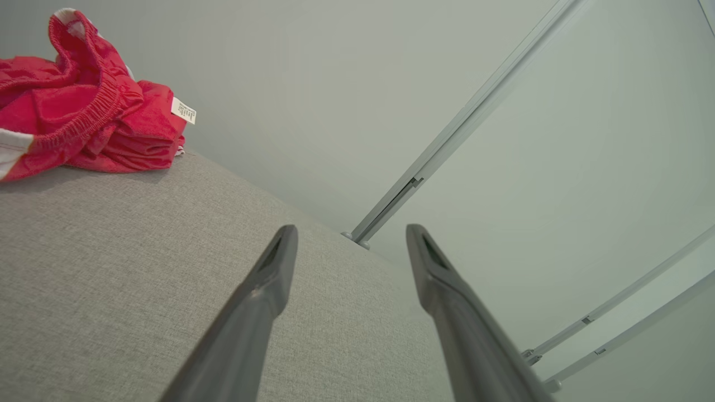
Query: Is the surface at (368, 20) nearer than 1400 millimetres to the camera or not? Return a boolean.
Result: True
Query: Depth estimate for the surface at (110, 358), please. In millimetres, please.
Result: 160 millimetres
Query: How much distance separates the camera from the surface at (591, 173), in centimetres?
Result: 79.7 centimetres
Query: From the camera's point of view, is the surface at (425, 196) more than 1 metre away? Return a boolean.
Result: False
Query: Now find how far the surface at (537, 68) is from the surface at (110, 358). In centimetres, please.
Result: 88.4 centimetres
